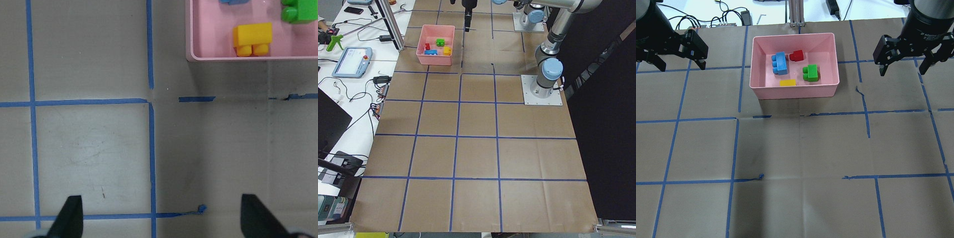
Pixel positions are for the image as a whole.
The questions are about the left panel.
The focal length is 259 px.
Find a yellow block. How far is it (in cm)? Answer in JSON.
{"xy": [252, 38], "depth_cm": 47.9}
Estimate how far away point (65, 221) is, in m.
0.117
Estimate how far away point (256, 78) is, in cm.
52.0
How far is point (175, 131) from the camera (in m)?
0.526
